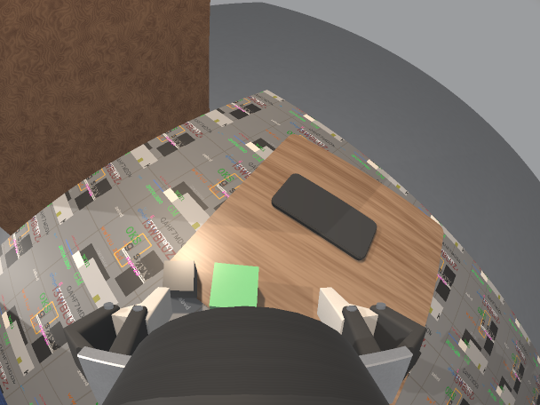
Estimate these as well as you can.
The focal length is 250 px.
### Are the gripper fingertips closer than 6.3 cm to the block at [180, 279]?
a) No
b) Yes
a

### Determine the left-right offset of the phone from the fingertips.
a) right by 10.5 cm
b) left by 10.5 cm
a

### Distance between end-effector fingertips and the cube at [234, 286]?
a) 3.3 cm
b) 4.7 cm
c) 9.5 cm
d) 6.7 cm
c

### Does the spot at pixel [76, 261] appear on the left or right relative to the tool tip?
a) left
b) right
a

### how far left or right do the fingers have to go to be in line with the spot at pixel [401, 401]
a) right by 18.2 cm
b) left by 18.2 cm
a

